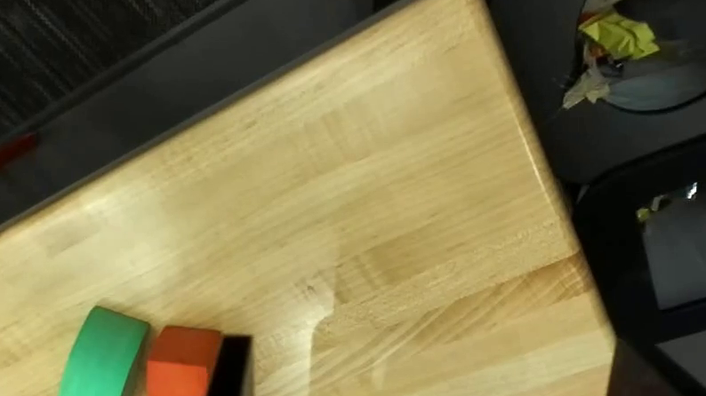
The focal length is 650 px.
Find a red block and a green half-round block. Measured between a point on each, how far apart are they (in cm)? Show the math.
Red block: pixel (184, 349), depth ≈ 39.0 cm
Green half-round block: pixel (101, 367), depth ≈ 38.7 cm
Offset in the image plane ≈ 4.9 cm
Depth offset = 39.0 - 38.7 = 0.3 cm
Total distance = √(offset in the image plane² + depth offset²) = √(4.9² + 0.3²) = 4.9 cm
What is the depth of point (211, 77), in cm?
135.2
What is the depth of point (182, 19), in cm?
131.5
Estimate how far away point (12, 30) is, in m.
1.36
